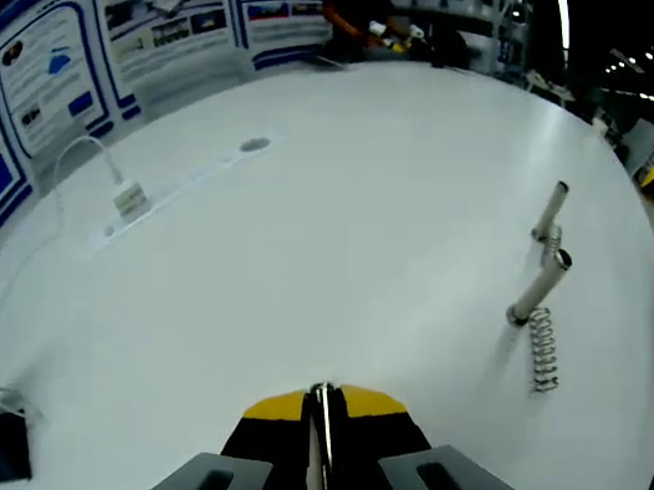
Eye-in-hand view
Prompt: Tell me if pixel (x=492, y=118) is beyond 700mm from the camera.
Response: No.

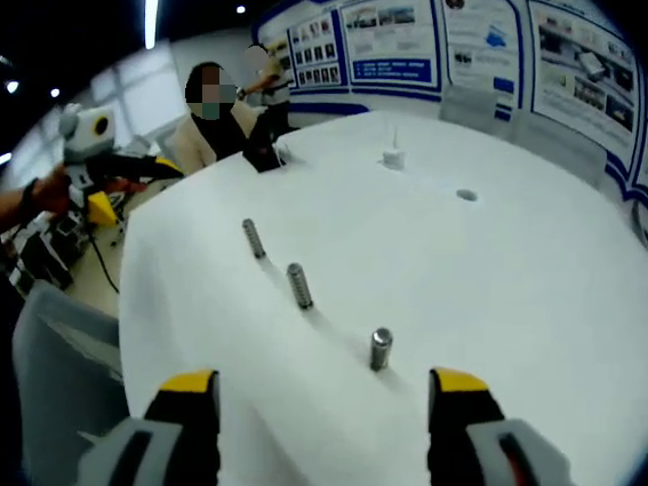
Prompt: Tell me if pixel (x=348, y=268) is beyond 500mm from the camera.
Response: No.

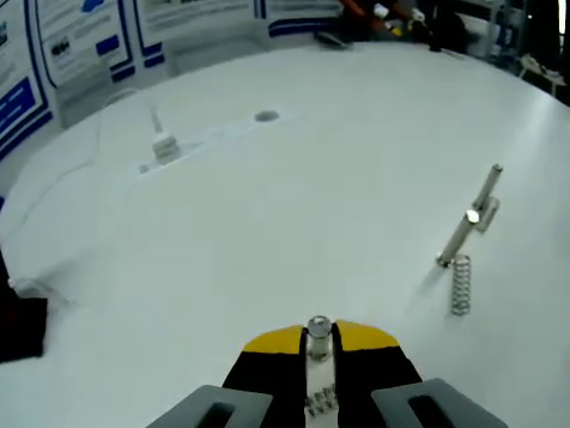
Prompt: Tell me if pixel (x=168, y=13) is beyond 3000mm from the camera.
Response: No.

